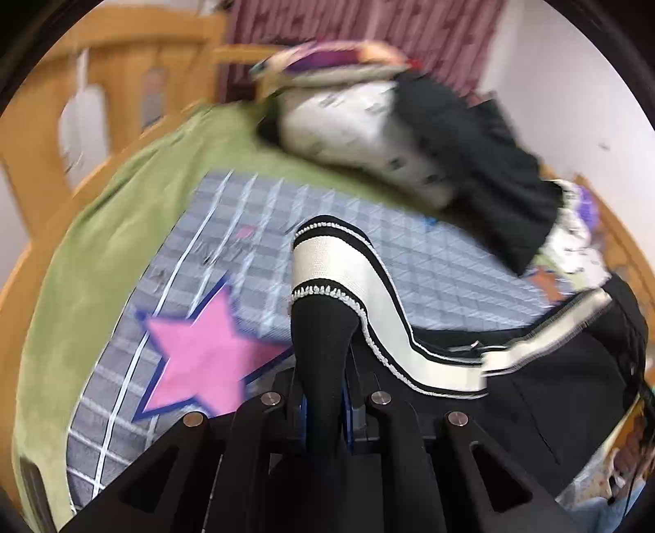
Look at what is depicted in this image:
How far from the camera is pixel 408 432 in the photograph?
0.060 m

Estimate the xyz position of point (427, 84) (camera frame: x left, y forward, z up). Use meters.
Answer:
(-0.220, 0.374, 0.422)

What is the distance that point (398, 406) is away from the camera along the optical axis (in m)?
0.072

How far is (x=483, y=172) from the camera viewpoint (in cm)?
38.2

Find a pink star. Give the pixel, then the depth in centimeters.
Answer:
(201, 361), 22.0 centimeters

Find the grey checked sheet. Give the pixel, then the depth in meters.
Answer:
[430, 267], 0.391 meters

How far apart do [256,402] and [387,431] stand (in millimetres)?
43

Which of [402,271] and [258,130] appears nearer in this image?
[402,271]

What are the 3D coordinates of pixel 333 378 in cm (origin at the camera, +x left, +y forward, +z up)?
(-0.4, 8.8, -3.5)

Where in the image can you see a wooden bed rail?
[49, 135]

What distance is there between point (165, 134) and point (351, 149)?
0.493 meters

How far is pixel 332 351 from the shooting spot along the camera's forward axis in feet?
0.312

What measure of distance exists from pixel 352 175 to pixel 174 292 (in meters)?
0.435

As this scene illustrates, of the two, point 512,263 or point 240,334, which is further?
point 512,263

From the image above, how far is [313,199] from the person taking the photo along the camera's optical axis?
15.48 inches

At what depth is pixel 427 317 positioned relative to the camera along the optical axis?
0.323 m

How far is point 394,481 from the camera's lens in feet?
0.145

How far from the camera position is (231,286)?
0.281 m

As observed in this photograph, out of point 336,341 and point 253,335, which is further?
point 253,335

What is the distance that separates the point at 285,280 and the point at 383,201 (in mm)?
296
